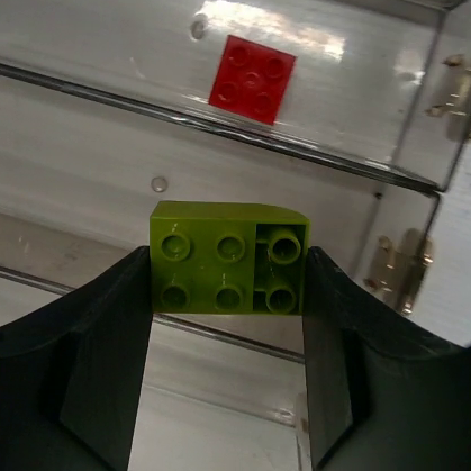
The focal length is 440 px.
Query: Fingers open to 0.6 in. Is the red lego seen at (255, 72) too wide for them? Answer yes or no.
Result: yes
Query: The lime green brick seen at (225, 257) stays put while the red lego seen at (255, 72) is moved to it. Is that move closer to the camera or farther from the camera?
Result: closer
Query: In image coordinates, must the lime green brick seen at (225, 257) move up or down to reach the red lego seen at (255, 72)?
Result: up
